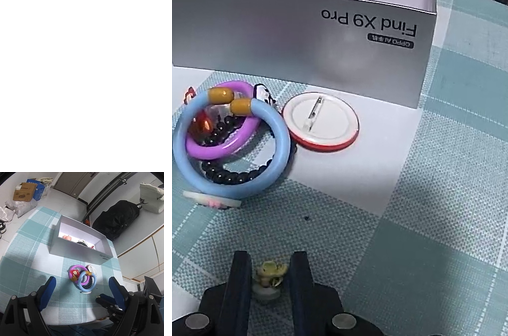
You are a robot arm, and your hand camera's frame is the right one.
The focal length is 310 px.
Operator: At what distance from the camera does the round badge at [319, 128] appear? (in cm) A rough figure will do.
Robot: Approximately 16 cm.
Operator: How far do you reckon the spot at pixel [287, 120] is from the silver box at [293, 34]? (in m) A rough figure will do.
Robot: Around 0.05 m.
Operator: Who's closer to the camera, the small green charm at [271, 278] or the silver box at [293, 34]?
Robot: It looks like the small green charm is nearer.
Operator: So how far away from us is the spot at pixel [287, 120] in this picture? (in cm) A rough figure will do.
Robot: The depth is 16 cm.
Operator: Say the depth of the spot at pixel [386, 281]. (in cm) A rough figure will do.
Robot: I'd say 12 cm.
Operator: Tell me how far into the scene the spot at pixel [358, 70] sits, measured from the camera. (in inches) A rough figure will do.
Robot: Roughly 7 in from the viewpoint.
